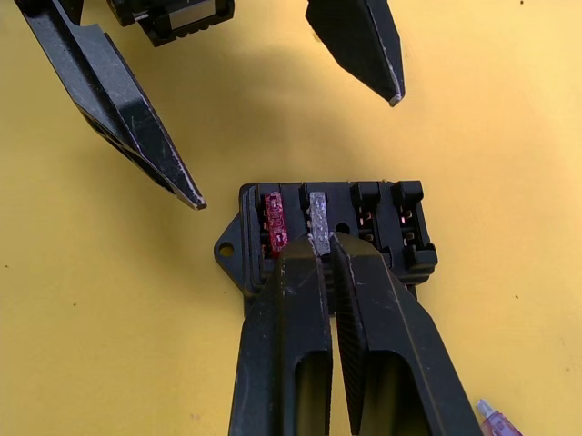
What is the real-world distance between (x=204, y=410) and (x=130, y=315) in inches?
1.55

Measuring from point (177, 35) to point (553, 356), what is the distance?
19.2 centimetres

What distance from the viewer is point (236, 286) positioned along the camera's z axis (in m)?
0.129

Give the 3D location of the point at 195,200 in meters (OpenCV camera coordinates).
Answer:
(-0.026, -0.004, 0.094)

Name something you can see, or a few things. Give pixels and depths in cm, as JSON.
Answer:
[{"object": "red fuse", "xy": [274, 224], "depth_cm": 11.9}]

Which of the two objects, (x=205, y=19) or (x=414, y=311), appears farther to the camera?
(x=205, y=19)

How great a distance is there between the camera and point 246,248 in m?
0.124

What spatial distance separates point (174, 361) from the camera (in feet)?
0.382

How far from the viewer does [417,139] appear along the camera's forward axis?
16.7 centimetres

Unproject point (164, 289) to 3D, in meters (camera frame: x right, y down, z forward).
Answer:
(-0.045, 0.026, 0.123)

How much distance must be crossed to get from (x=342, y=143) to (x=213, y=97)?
6.0 cm

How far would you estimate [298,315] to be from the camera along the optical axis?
6.4 centimetres

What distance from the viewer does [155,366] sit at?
115 millimetres

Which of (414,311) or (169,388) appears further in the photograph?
(169,388)

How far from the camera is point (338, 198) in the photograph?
0.127 metres

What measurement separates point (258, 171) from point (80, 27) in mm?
76

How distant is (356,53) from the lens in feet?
0.408
